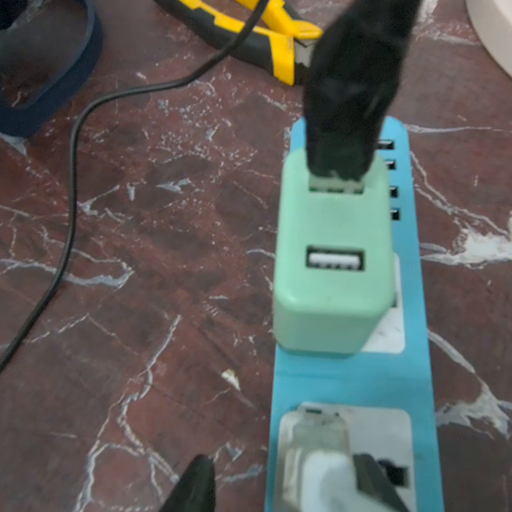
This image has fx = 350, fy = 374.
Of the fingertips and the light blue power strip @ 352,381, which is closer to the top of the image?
The light blue power strip @ 352,381
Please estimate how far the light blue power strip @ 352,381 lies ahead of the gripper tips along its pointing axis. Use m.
About 0.020 m
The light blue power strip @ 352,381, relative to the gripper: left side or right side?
Right
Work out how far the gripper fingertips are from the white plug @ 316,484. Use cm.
About 2.4 cm
